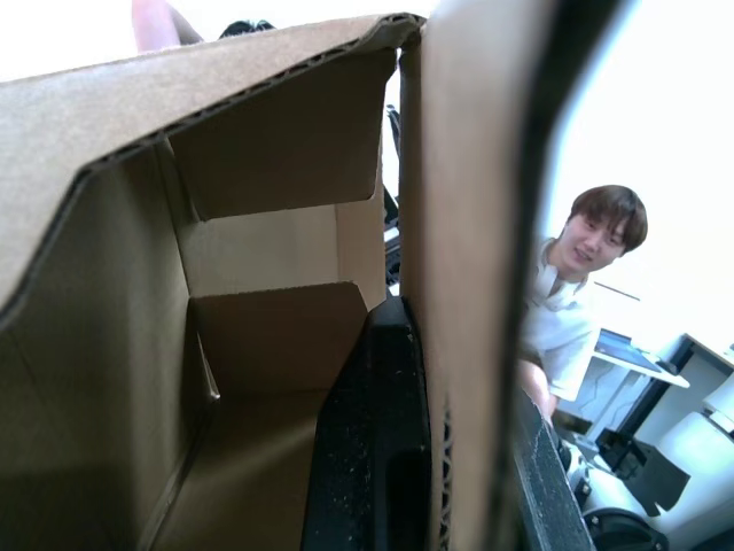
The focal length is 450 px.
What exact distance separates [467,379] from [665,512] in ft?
1.126

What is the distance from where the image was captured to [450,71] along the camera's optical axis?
0.066 m

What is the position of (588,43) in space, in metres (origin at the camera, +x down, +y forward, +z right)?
(-0.033, 0.064, 0.032)

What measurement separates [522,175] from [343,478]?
4.2 cm

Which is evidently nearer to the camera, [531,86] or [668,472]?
[531,86]

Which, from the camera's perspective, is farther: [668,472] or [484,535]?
[668,472]

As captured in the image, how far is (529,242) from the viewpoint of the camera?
4.7 cm

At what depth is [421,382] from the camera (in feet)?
0.216

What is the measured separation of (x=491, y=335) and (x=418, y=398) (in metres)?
0.017

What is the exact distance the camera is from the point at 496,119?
5.2 centimetres

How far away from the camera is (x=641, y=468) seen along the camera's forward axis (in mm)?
332

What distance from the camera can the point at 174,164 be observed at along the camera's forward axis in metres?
0.114

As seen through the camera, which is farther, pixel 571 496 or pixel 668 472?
pixel 668 472

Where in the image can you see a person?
(585, 263)

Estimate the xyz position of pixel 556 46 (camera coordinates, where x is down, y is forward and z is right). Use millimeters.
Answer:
(-22, 44, 18)

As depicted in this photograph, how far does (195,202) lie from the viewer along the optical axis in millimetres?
125

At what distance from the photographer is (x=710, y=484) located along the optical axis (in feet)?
1.006
